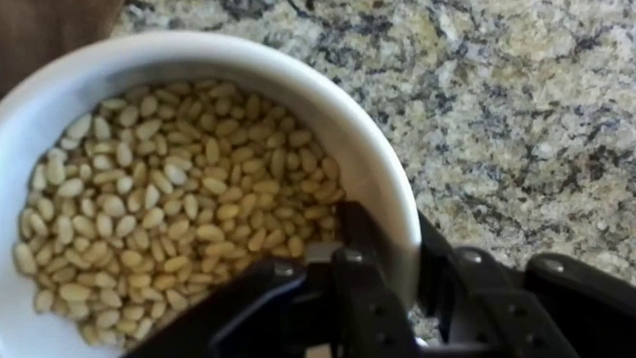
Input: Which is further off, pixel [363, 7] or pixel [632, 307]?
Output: Pixel [363, 7]
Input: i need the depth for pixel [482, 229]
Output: Approximately 226 mm
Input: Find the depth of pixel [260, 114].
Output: Approximately 170 mm
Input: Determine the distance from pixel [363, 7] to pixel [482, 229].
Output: Approximately 111 mm
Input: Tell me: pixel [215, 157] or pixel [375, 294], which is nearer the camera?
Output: Pixel [375, 294]
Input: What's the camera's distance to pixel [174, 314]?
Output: Approximately 175 mm
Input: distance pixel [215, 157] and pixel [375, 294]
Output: Approximately 87 mm
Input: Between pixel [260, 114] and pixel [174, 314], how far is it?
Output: Approximately 78 mm
